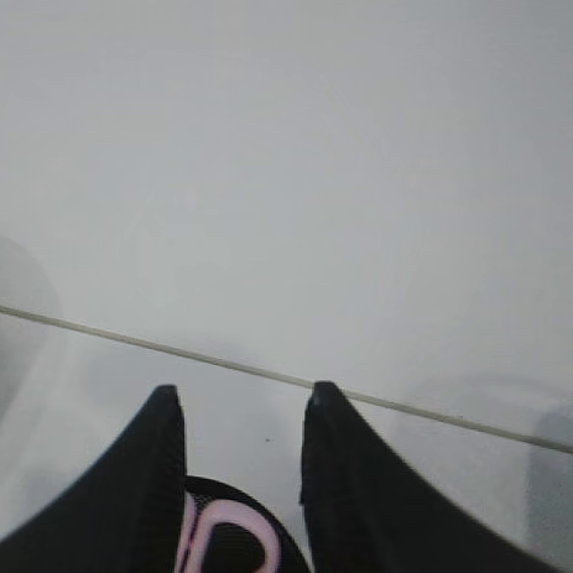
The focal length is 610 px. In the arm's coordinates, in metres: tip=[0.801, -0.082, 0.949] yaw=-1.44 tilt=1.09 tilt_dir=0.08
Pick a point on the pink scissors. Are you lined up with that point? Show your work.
Pink scissors: pixel (265, 532)
Where the gripper would land, going straight down: (215, 519)
Gap right in the picture ≈ 0.015 m
Gap up in the picture ≈ -0.004 m
Picture right, in the arm's axes = (cos(yaw), sin(yaw)) = (cos(-1.44), sin(-1.44)) = (0.130, -0.991)
Picture up, in the arm's axes = (-sin(yaw), cos(yaw)) = (0.991, 0.130)
Move = gap right × picture right + gap up × picture up = 0.015 × (0.130, -0.991) + (-0.004) × (0.991, 0.130) = (-0.002, -0.015) m
Goal = tip + move = (0.801, -0.082) + (-0.002, -0.015) = (0.799, -0.097) m
Distance to move = √((-0.002)² + (-0.015)²) = 0.015 m
Lined up (within 0.02 m)? 0.015 < 0.02, so yes
